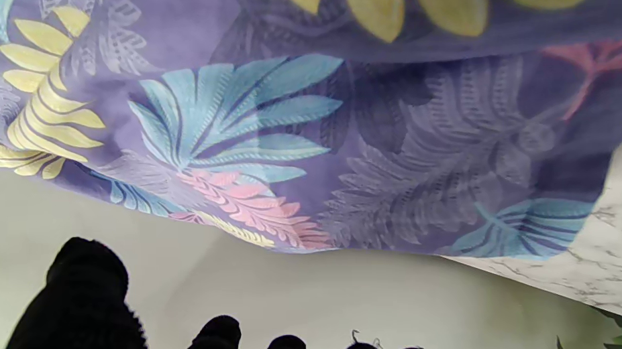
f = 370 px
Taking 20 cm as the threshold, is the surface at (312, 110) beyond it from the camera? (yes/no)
no
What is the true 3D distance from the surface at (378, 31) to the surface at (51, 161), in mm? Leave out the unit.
235
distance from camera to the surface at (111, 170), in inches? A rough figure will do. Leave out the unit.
7
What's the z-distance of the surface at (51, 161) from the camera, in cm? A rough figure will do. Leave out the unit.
22
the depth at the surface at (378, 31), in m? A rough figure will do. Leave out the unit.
0.08
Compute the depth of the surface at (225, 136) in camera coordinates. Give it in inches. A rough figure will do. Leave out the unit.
5
